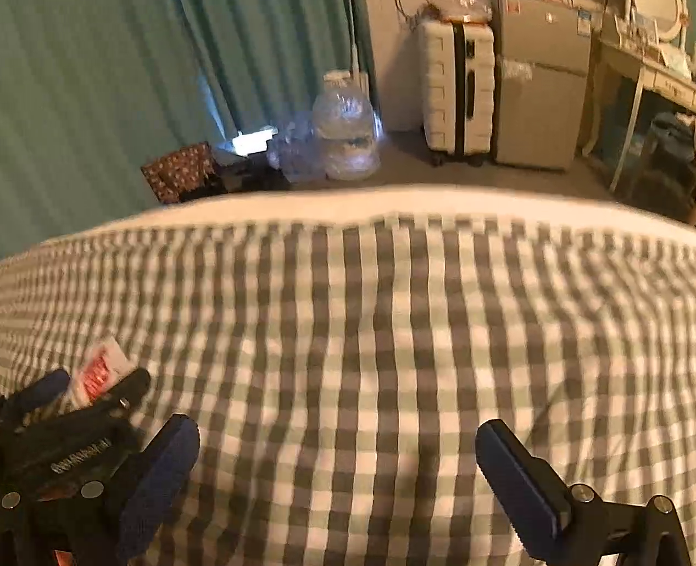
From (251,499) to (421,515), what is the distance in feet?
0.269

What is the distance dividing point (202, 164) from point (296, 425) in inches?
62.97

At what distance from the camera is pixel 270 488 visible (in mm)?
139

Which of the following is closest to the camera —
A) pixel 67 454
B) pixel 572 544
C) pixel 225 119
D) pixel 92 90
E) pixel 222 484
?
pixel 572 544

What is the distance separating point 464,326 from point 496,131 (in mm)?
1386

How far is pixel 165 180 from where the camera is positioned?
1.344m

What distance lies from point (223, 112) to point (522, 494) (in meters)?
2.082

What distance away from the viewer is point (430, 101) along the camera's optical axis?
118.5cm

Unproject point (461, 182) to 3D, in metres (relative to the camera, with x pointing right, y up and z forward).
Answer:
(0.464, 0.421, 1.304)

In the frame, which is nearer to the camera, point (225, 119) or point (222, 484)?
point (222, 484)

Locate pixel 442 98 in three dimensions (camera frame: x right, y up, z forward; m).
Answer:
(0.372, 0.740, 1.164)

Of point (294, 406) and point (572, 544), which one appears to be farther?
point (294, 406)

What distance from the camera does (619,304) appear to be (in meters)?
0.150

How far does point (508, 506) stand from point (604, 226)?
0.224 m

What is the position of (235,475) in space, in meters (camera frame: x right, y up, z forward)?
(-0.057, -0.096, 0.145)

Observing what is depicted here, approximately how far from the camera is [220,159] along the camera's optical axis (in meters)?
1.546

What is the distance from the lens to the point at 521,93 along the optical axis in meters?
1.058

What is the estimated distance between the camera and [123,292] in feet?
0.749

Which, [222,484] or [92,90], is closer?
[222,484]

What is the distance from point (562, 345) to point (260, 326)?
171 millimetres

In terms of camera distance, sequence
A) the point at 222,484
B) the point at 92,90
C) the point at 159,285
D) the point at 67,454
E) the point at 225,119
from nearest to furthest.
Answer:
the point at 67,454
the point at 222,484
the point at 159,285
the point at 92,90
the point at 225,119

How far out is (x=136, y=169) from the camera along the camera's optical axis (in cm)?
111.6

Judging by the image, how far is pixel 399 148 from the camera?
5.037 feet
